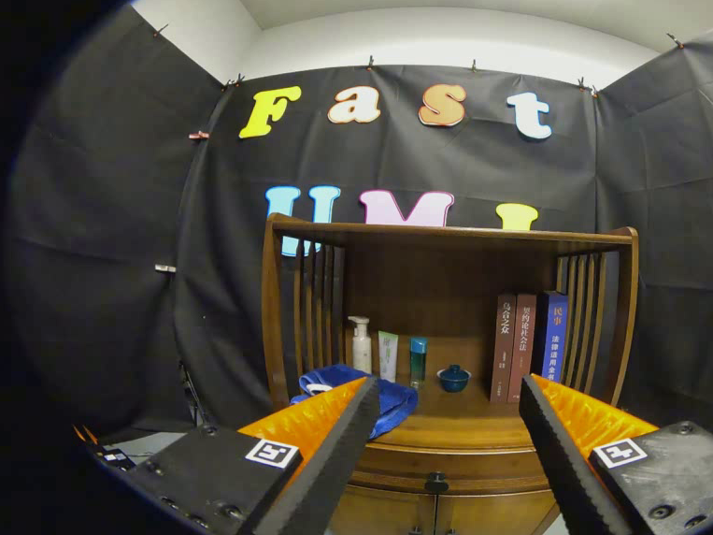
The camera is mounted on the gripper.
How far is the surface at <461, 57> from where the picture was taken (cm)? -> Somewhere near 117 cm.
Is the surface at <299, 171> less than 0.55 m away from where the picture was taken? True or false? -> False.
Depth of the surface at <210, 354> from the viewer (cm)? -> The camera is 126 cm from the surface at <210, 354>.
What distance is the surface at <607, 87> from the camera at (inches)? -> Around 34 in.
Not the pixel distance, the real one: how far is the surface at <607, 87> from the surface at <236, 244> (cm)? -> I'd say 195 cm.
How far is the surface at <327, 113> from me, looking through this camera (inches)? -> 48 in or so.
